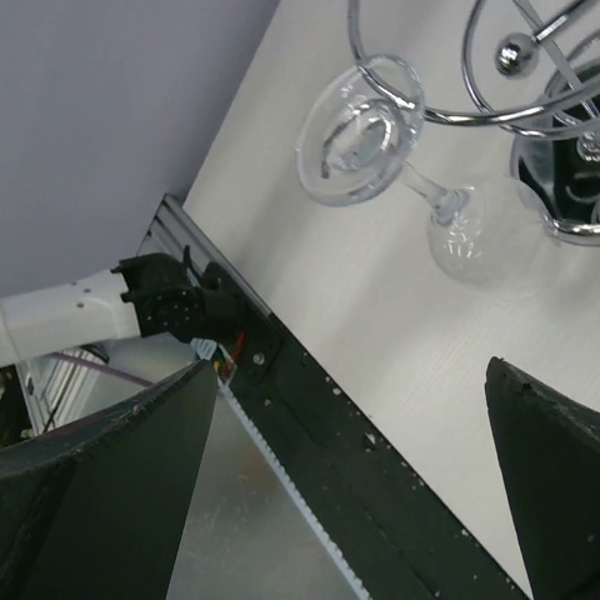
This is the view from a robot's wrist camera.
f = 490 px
Sideways, where's the stem at (444, 200) compared to the fingertips (mm)? Return JSON. Count left as positive.
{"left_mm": -49}
How far ahead of the fingertips is the stem at (444, 200), measured along the gripper's pointing direction (mm)? Return JSON.
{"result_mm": 135}
